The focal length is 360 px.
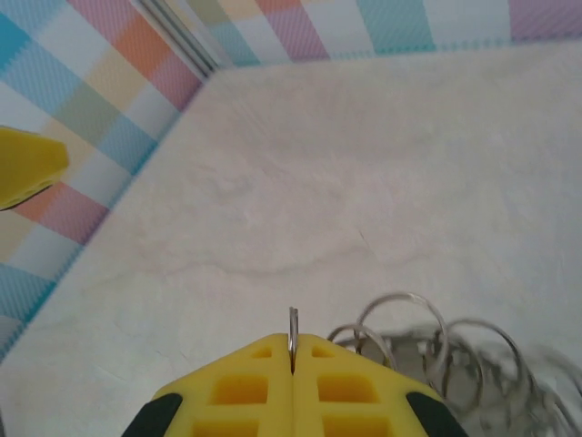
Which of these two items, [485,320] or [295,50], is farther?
[295,50]

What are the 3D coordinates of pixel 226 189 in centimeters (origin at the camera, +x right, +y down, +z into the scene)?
(-8.6, -4.3, 51.3)

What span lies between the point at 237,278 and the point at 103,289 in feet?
0.895

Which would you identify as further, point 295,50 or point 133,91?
point 133,91

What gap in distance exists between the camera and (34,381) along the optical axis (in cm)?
52.8

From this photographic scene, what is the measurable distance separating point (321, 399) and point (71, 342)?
58.1 cm

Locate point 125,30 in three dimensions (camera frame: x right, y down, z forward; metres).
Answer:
(-0.309, -0.361, 0.676)

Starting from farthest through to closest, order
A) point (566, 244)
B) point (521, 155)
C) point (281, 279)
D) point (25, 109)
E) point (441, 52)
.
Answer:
1. point (25, 109)
2. point (441, 52)
3. point (281, 279)
4. point (521, 155)
5. point (566, 244)

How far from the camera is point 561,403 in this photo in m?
0.216

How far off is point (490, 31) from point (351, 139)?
0.629ft

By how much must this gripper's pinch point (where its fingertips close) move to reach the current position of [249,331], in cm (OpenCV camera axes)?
(-3.9, 7.9, 27.2)

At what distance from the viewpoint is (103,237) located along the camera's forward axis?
2.103 feet

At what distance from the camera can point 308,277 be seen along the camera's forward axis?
361 mm

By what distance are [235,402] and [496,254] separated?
0.270 metres

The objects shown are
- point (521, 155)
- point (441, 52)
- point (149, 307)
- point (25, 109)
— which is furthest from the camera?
point (25, 109)

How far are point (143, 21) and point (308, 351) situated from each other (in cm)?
79.5

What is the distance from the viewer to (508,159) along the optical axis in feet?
1.020

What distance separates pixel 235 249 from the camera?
1.436 ft

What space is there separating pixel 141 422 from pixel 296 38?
24.21 inches

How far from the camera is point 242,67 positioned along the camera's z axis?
0.690m

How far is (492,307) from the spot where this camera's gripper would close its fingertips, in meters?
0.228

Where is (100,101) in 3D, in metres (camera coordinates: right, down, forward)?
(-0.356, -0.226, 0.677)

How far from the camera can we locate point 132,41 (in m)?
0.690

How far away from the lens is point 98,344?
489mm

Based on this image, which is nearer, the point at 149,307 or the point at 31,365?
the point at 149,307

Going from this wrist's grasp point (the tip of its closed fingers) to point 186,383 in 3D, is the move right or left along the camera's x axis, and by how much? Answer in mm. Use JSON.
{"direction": "left", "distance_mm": 20}

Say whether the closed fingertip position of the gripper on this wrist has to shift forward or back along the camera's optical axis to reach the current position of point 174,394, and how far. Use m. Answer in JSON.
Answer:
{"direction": "back", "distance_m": 0.029}
